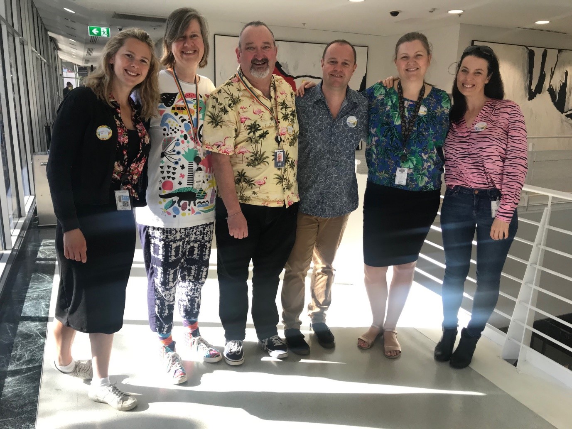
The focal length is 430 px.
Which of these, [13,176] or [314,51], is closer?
[13,176]

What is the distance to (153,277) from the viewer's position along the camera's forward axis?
223 centimetres

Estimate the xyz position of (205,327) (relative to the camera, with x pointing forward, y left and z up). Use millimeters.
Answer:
(2861, 531, -748)

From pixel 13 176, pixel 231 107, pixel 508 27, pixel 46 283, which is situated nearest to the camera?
pixel 231 107

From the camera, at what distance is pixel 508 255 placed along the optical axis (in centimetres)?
250

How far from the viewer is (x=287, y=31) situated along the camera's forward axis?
28.4 feet

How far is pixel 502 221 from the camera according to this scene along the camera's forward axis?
7.16 ft

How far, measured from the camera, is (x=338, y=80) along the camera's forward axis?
89.4 inches

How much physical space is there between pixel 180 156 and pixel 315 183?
2.44 feet

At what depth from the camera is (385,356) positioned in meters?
2.59

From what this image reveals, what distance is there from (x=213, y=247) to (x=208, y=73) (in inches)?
192

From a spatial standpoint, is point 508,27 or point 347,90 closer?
point 347,90

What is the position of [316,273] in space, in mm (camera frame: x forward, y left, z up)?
(2688, -189, -367)

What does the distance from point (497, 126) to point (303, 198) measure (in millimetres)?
1063

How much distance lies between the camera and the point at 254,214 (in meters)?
2.24

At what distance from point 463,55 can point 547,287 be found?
6386 mm

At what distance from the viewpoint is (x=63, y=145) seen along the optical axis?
169 cm

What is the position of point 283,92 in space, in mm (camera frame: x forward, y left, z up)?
(2250, 13, 636)

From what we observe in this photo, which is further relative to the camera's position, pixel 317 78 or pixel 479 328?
pixel 317 78

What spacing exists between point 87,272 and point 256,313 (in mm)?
1008

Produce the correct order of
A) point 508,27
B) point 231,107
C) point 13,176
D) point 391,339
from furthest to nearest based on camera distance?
point 508,27
point 13,176
point 391,339
point 231,107

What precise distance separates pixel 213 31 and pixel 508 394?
7724mm

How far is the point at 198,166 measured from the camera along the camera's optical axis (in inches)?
83.4
